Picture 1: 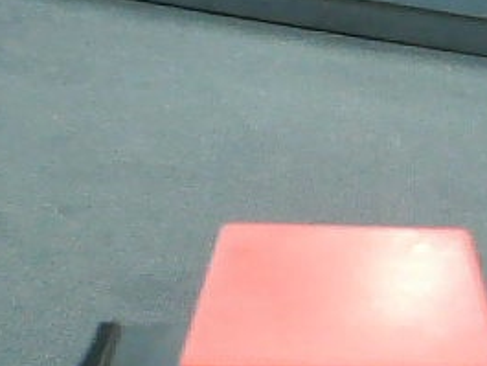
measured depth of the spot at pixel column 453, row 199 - 25 in.
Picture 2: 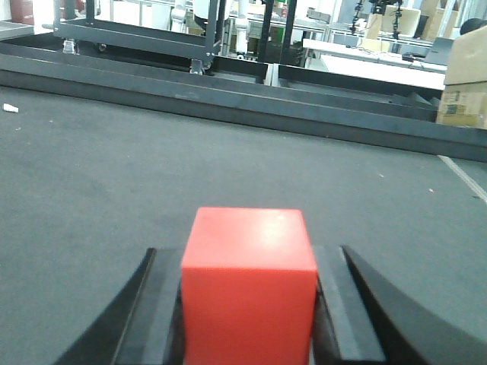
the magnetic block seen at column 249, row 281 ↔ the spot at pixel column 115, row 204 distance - 20 in.
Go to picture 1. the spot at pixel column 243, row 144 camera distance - 27 in.
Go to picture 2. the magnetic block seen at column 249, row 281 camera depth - 4 in.
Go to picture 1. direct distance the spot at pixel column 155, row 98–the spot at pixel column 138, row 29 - 6 in.
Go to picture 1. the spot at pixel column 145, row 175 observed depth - 25 in.
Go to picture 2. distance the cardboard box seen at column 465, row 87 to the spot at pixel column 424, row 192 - 16 in.
